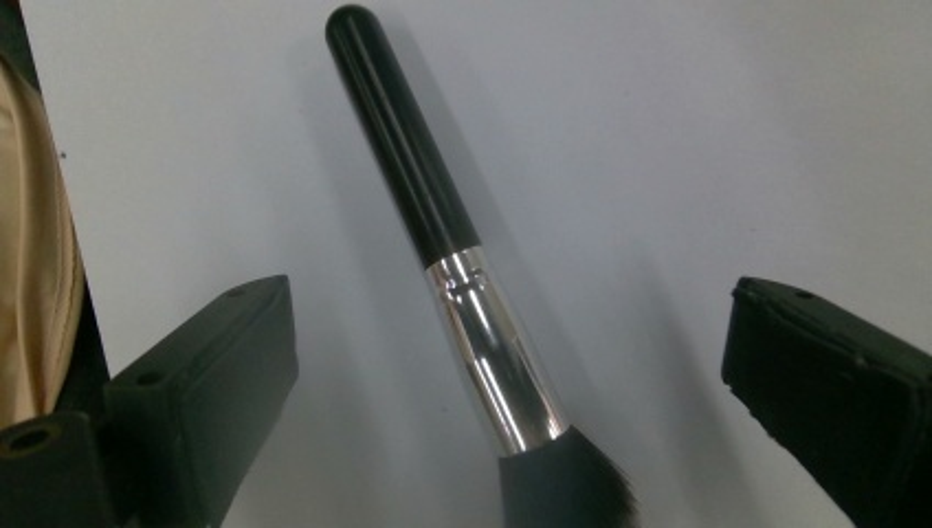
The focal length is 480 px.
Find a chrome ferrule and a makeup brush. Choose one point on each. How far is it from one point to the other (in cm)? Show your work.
Chrome ferrule: pixel (506, 379), depth ≈ 11.6 cm
Makeup brush: pixel (563, 487), depth ≈ 10.7 cm
Gap across the image ≈ 2.5 cm
Depth gap = 11.6 − 10.7 = 0.9 cm
Distance = √(gap across the image² + depth gap²) = √(2.5² + 0.9²) = 2.7 cm
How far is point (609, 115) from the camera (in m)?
0.134
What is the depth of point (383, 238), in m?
0.143
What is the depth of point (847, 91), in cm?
12.5
